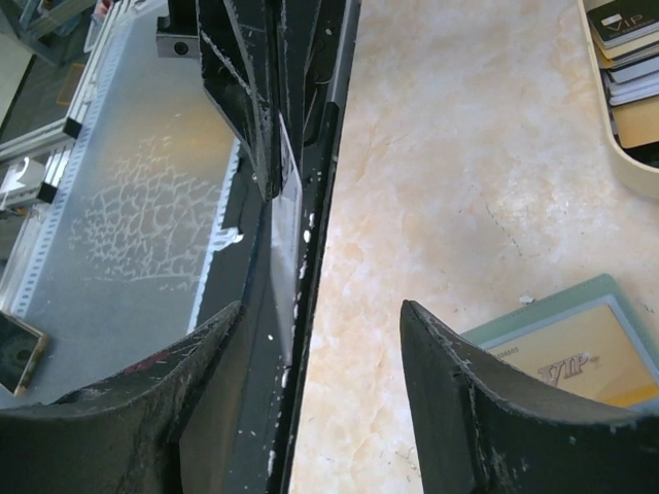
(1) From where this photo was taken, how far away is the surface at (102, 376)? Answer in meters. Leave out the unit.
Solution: 0.480
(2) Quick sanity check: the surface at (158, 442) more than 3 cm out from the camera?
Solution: yes
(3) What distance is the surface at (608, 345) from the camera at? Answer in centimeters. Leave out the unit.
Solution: 24.4
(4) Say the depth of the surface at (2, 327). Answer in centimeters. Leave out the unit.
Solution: 61.0
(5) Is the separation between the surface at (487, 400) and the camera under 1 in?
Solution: no
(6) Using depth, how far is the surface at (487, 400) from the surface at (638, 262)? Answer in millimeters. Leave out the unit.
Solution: 247
